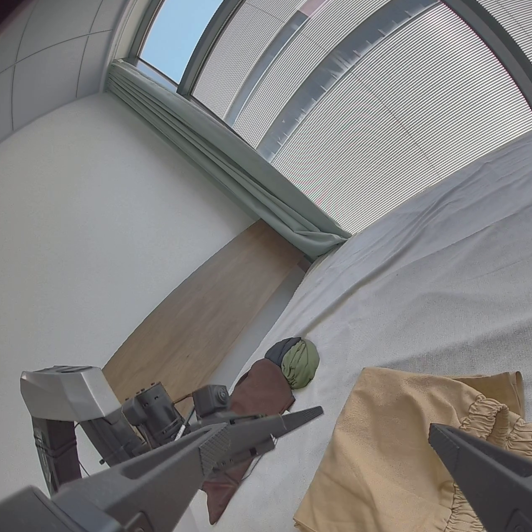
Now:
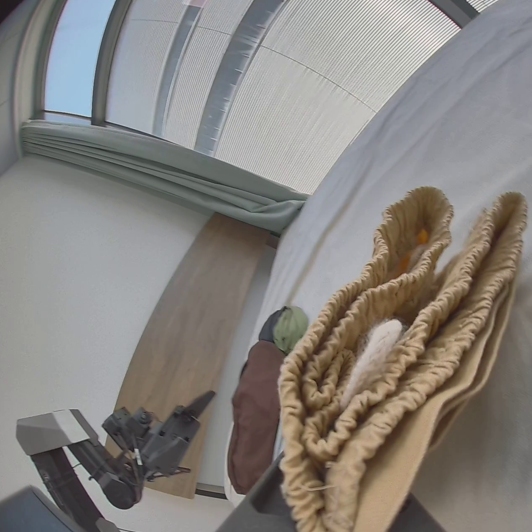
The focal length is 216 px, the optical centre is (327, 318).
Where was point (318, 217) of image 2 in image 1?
[354, 263]
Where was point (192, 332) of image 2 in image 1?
[202, 323]
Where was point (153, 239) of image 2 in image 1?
[196, 222]
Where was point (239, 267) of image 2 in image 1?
[266, 278]
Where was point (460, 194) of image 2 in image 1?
[484, 313]
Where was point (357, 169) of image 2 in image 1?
[404, 235]
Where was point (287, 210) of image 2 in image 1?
[327, 241]
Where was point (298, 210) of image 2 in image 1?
[337, 245]
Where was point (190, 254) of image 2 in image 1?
[226, 250]
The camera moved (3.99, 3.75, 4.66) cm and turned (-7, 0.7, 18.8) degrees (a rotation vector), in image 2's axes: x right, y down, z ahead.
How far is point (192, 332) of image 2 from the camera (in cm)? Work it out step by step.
Same point in image 1: (202, 323)
Lens distortion: too large to triangulate
Estimated depth ≈ 88.2 cm
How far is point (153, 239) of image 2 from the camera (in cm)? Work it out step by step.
Same point in image 1: (196, 222)
Lens distortion: too large to triangulate
Estimated depth ≈ 95.8 cm
